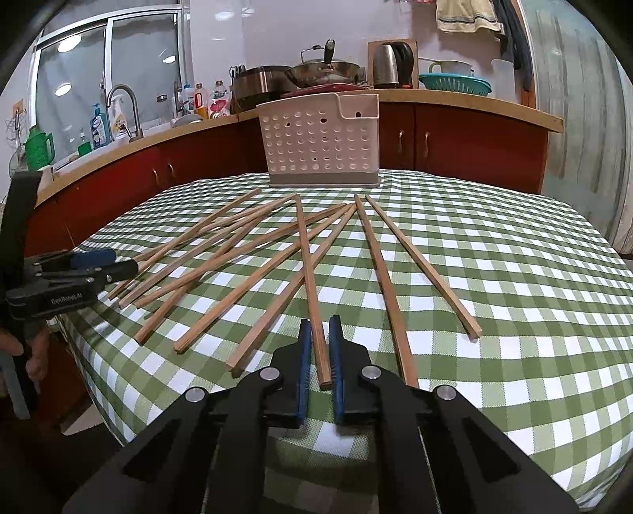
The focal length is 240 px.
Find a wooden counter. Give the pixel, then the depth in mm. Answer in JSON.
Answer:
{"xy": [474, 105], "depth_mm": 393}

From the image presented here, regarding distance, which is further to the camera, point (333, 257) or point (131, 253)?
point (131, 253)

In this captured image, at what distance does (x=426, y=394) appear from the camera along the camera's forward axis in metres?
0.067

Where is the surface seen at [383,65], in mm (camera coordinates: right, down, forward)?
(231, -717, 621)

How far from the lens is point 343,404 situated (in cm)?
6.6

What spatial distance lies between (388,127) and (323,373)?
0.673 meters

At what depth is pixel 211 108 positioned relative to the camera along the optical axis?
100.8 centimetres

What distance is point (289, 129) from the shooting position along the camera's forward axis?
0.322m

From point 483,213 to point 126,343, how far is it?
383 millimetres

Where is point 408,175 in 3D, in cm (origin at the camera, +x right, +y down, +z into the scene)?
(16.2, -16.4, 39.2)

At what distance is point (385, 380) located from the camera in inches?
2.87

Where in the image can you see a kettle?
[390, 59]

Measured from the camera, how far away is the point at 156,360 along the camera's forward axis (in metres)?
0.119

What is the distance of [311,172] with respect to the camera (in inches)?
13.95

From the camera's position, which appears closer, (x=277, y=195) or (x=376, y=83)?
(x=277, y=195)

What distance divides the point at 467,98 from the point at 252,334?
64.9 centimetres

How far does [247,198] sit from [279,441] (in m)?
0.335

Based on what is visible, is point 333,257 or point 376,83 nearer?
point 333,257

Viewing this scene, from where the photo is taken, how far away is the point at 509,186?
45.8cm
